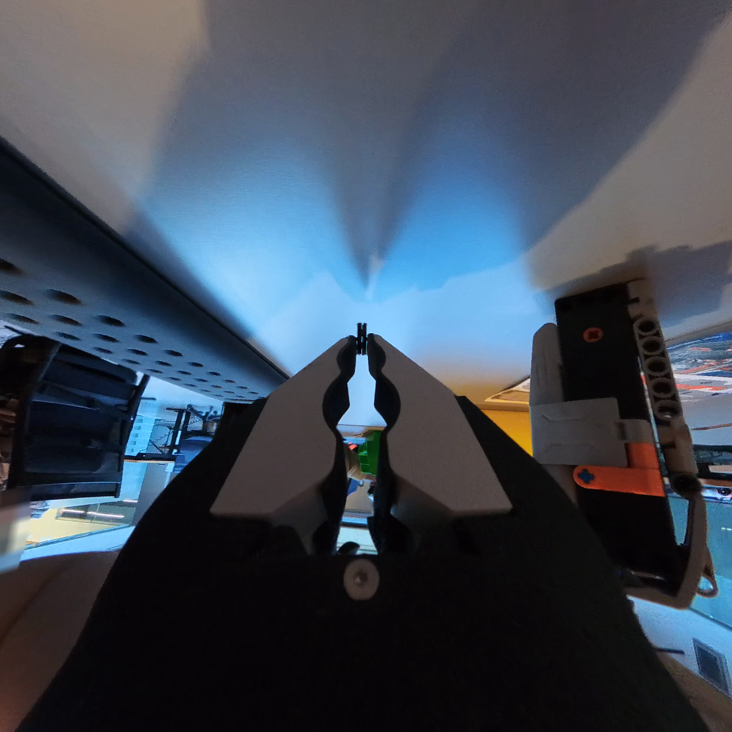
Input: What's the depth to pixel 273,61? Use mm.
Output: 64 millimeters
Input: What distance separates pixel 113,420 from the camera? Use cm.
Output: 150.3 centimeters
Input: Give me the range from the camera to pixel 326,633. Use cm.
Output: 4.4 centimeters
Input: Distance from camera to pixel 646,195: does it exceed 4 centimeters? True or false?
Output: true
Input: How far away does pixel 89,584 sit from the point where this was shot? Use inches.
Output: 9.7 inches
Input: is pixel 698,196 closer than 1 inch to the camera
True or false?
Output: false
